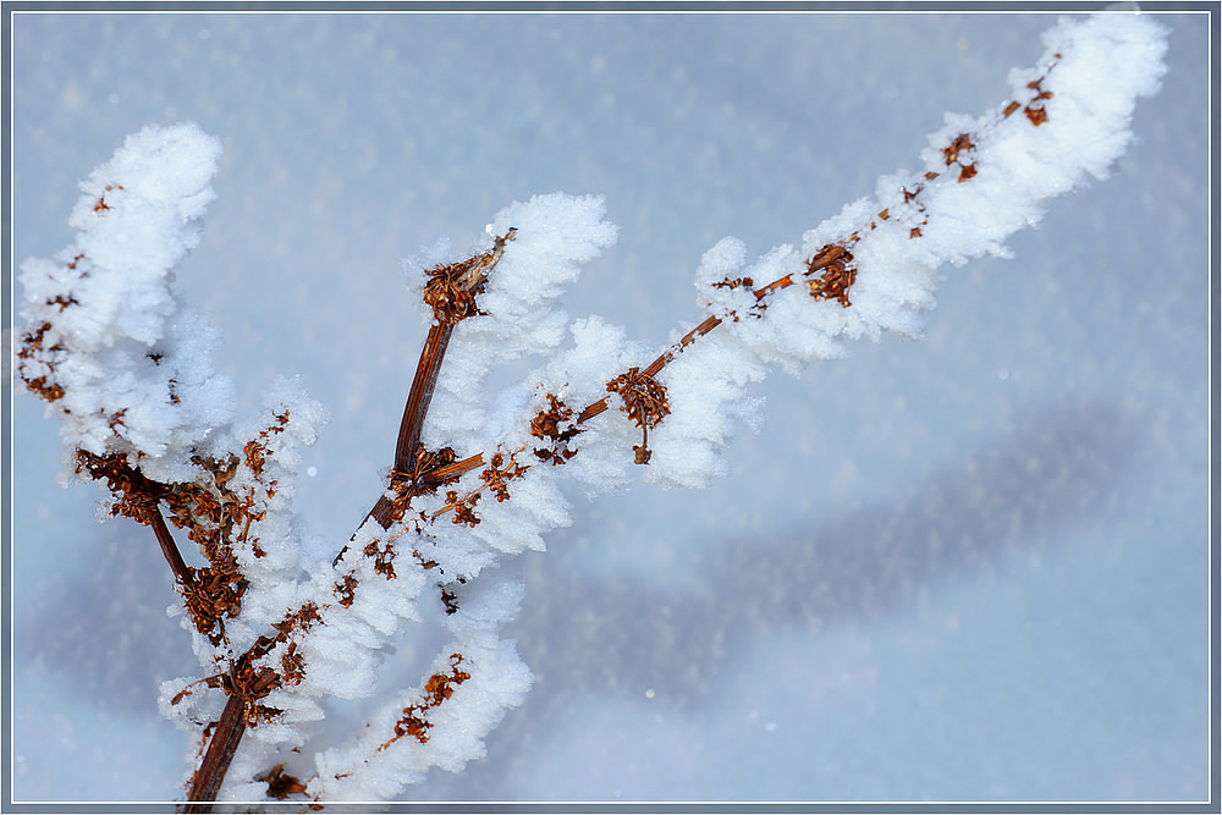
How wide is the vertical stem at [422, 394] from the gripper's point of view?
0.3 cm
Say the depth of the reddish-brown plant debris at [640, 405].
[1] 19.2 cm [2] 6.9 cm [3] 11.5 cm
1
The reddish-brown plant debris at [640, 405], length end to end?
1.2 cm
How much is the width of the brown twig at [171, 550]?
0.2 cm
